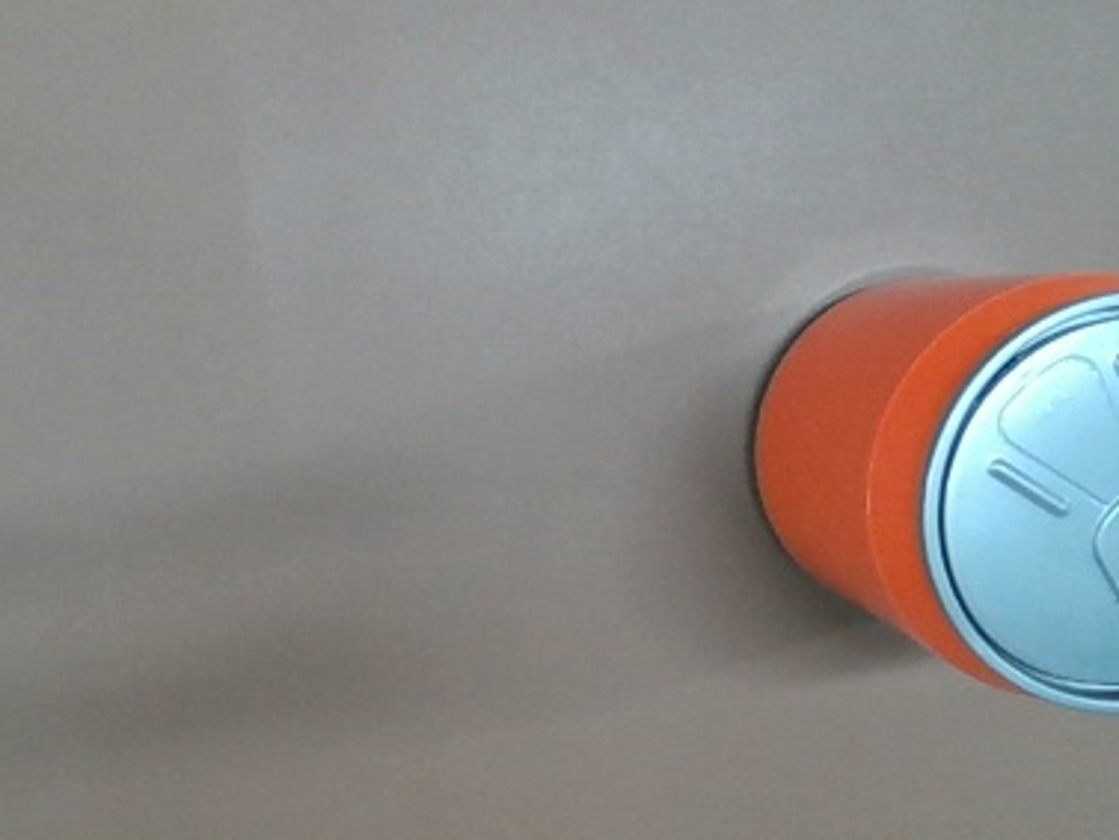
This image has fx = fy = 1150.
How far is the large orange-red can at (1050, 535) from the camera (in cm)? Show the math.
Actual size ≈ 16.8 cm
Opposite edges: (1050, 277), (1050, 699)
Size in pixels = 699 - 277 = 422 px
Distance = focal length · actual size / size in pixels = 1150 · 16.8 / 422 = 45.8 cm
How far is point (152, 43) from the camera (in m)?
0.61
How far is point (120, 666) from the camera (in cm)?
65.7
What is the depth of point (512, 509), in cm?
64.8
